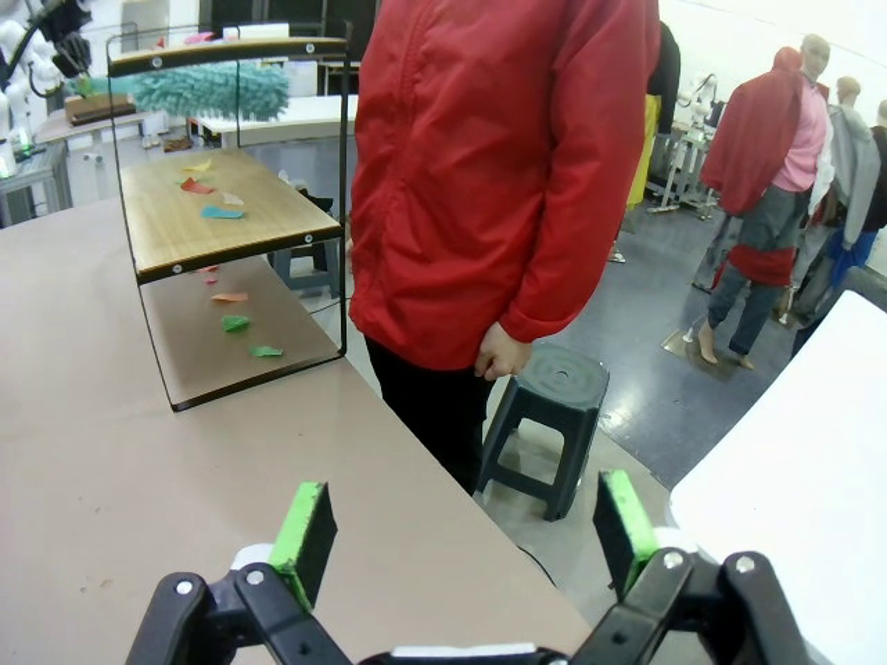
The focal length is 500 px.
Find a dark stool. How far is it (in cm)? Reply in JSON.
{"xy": [548, 417], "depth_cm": 126.8}
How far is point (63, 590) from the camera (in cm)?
27.9
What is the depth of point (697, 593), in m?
0.082
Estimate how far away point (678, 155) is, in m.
4.136
